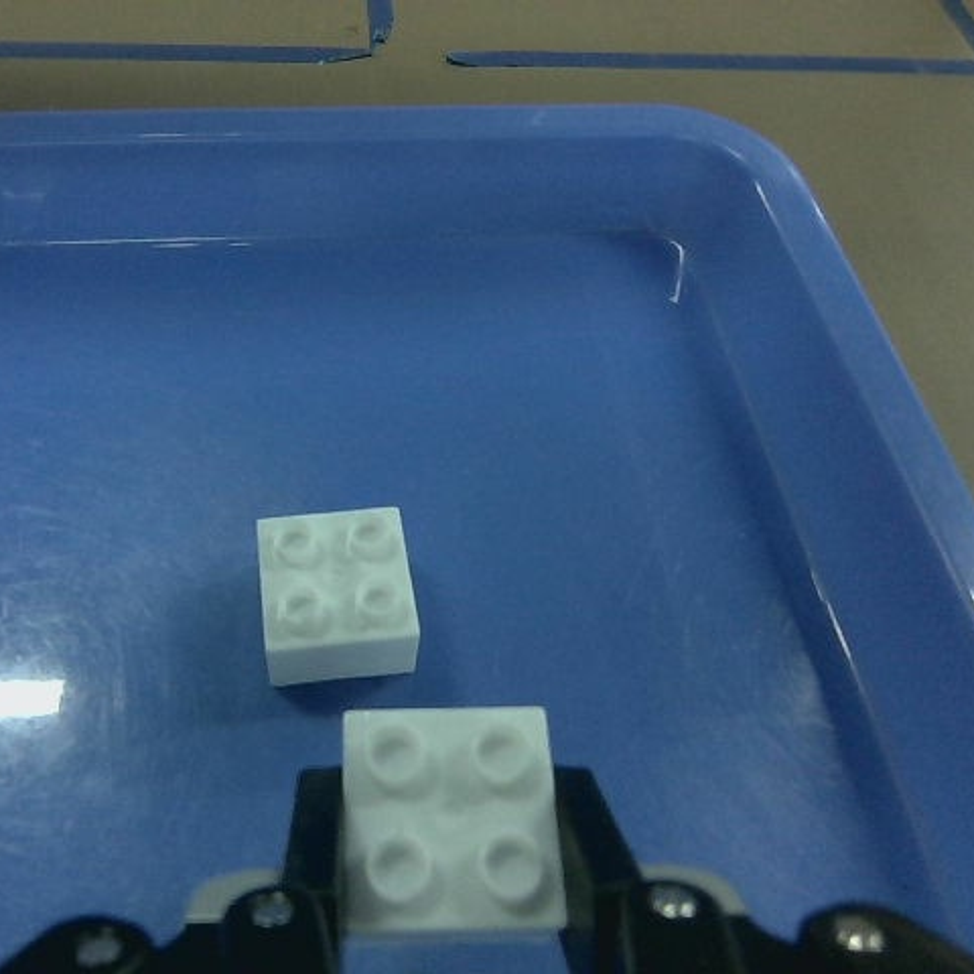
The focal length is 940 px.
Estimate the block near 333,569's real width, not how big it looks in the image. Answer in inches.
1.2 inches
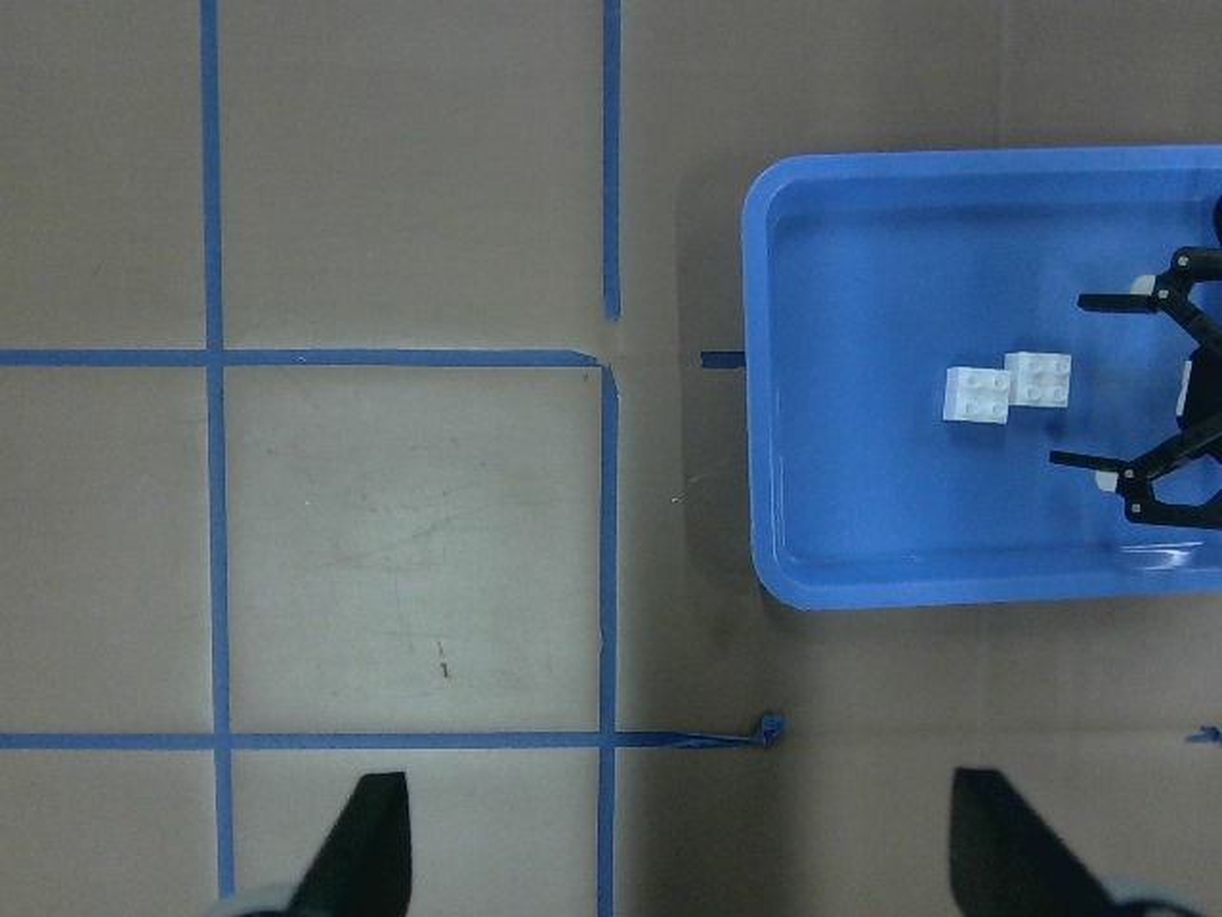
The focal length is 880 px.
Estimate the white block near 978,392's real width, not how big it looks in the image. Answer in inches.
1.4 inches
